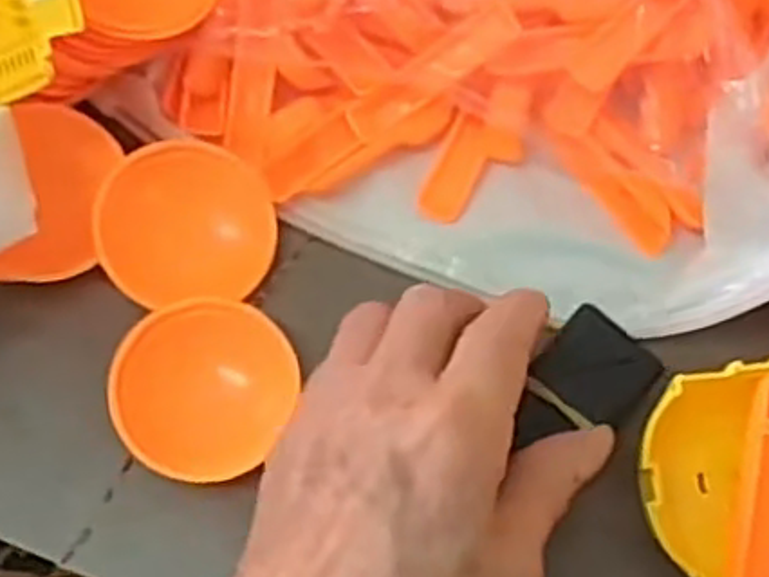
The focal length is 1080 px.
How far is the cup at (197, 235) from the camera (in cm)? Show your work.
Edge pixels: (92, 225), (278, 225)
Real span ≈ 5.8 cm
Span in pixels = 278 − 92 = 186 px
Depth = focal length × real span ÷ span in pixels = 1080 × 5.8 ÷ 186 = 33.7 cm
